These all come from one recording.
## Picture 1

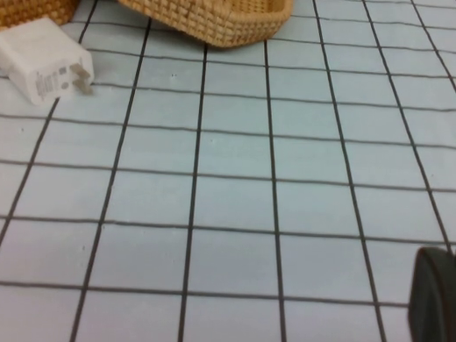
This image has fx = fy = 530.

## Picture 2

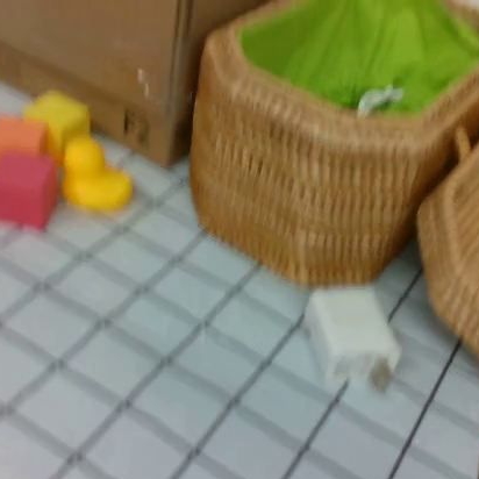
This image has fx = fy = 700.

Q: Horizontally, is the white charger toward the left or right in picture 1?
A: Left
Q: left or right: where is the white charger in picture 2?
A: Right
